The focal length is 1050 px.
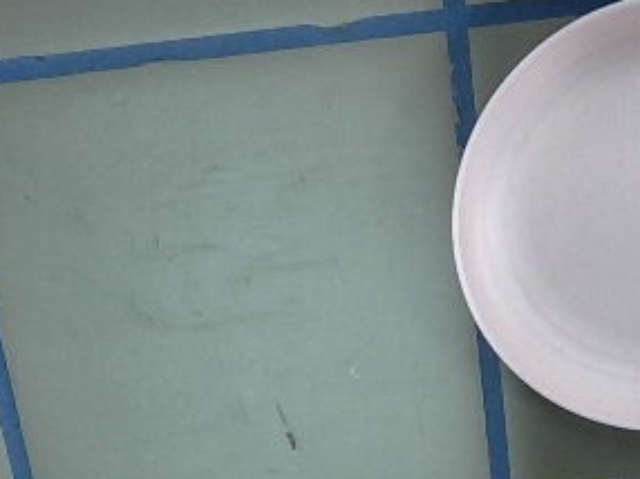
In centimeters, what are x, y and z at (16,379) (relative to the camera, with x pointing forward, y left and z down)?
(53.3, 14.9, 6.9)

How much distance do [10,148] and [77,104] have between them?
0.039 m

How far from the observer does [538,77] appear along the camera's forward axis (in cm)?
45.7

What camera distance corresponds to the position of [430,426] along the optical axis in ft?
1.690

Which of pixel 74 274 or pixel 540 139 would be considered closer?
pixel 540 139

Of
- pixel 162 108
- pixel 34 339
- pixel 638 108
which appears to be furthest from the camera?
pixel 34 339

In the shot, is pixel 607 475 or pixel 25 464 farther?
pixel 25 464

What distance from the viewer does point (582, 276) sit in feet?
1.589

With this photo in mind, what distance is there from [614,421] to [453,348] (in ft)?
0.279

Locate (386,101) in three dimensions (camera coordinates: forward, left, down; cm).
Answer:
(48.3, -3.1, -6.3)

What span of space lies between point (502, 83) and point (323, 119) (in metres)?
0.084

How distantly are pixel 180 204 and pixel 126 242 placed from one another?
0.033 m

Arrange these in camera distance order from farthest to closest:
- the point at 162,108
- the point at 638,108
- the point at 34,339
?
the point at 34,339
the point at 162,108
the point at 638,108

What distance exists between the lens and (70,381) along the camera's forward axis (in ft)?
1.741

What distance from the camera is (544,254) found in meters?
0.483

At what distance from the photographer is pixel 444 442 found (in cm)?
51.6

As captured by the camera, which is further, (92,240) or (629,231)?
(92,240)

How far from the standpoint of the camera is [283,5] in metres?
0.479

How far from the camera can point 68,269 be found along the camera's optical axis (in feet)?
1.699

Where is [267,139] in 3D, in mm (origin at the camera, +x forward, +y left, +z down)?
(493, 24, -46)

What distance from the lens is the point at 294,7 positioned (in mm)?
478

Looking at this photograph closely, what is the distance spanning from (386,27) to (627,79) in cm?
11.1

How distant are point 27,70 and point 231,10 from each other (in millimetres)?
98
